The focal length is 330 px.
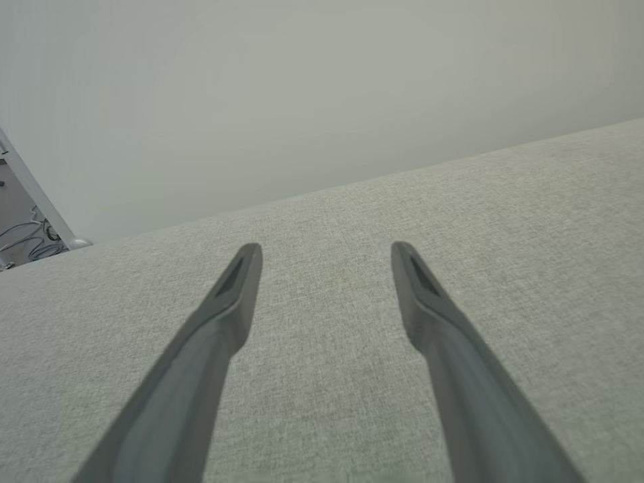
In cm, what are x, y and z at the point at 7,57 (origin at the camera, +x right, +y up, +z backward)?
(-44.4, 26.0, -42.1)

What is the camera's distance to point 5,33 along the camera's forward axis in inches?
15.89

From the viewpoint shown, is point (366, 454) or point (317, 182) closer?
point (366, 454)

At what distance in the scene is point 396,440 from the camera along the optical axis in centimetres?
13.4

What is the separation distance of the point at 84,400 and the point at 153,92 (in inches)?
17.53

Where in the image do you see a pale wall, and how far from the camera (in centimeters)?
(288, 80), 47.7 centimeters

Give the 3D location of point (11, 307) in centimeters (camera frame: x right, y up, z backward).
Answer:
(-25.8, -5.5, -25.9)

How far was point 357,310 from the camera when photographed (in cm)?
19.0

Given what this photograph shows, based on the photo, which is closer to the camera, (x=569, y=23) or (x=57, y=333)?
(x=57, y=333)

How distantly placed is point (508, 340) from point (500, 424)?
0.393ft

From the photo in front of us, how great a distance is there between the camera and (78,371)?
0.614ft

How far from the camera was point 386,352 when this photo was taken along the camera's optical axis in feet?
0.543

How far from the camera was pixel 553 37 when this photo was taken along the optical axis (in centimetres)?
47.2

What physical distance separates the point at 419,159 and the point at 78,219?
62.8 centimetres

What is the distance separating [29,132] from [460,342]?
0.671 meters

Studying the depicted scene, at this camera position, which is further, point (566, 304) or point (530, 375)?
point (566, 304)

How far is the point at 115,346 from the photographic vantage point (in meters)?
0.199

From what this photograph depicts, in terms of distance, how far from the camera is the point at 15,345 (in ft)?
0.710
